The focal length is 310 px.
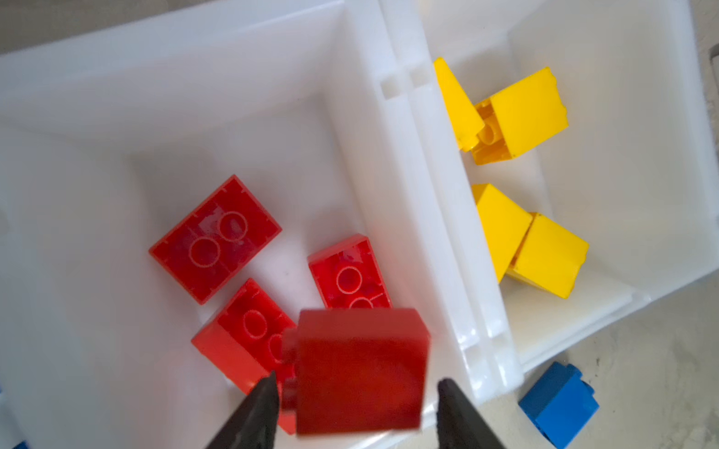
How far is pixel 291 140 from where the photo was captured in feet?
0.54

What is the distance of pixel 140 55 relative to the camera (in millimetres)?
81

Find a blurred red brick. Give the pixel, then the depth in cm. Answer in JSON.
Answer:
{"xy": [360, 369], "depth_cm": 8.6}

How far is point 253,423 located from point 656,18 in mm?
192

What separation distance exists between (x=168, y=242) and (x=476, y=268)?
126mm

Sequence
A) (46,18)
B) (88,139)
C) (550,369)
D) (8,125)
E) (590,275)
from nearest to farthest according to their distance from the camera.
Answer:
1. (8,125)
2. (88,139)
3. (46,18)
4. (590,275)
5. (550,369)

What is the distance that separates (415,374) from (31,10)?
8.66 inches

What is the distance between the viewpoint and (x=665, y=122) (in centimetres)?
13.0

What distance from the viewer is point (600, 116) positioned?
0.502 feet

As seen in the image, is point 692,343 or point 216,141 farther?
point 692,343

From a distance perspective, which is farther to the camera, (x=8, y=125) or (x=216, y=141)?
(x=216, y=141)

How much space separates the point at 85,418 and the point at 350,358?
0.07 metres

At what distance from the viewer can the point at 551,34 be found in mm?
159

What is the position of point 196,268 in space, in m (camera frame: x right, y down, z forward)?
(-0.072, 0.018, 0.137)

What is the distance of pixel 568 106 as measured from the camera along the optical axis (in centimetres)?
16.6

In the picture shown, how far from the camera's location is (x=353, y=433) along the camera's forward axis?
0.288ft

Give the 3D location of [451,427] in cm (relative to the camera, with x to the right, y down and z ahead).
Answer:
(2.4, 5.0, 8.2)

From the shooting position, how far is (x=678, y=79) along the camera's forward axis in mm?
122
